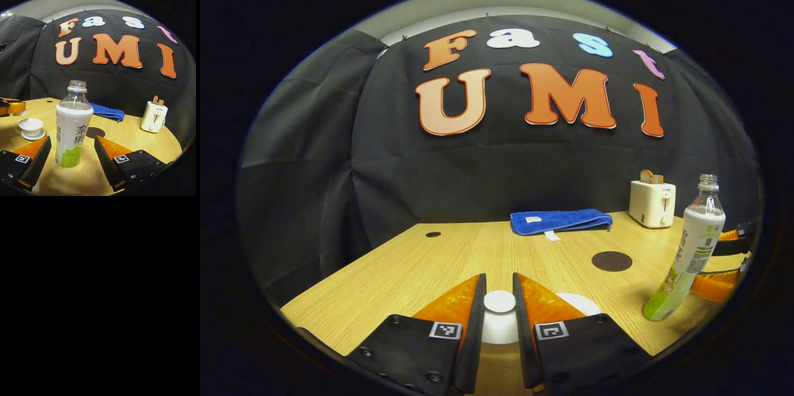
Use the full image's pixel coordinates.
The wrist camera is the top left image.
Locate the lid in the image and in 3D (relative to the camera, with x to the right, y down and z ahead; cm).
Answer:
(21, 112), at (-22.8, 5.2, 18.5)

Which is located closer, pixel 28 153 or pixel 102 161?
pixel 28 153

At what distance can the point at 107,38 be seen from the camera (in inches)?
20.74

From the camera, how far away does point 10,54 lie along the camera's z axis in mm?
463

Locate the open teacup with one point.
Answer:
(30, 126)

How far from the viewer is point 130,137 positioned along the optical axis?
1.136 ft

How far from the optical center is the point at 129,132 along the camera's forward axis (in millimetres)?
396

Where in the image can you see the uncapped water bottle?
(73, 125)

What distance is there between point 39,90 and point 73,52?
57.5 cm

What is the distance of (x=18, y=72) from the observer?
0.60 metres

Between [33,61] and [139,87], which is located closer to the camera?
[139,87]

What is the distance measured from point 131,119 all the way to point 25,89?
106.6 centimetres

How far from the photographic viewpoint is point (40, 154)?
0.222 ft

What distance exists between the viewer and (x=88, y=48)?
58.6 centimetres

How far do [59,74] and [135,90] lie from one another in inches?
25.05

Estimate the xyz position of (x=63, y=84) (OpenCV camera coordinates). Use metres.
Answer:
(-0.294, -0.136, 0.708)

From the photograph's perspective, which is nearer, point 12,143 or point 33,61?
point 12,143

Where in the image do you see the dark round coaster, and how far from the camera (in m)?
[96, 132], 0.364 m

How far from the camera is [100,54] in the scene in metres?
0.57

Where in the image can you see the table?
[142, 147]

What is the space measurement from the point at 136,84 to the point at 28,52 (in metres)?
1.15

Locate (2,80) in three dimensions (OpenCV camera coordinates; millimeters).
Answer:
(-1002, -241, 491)
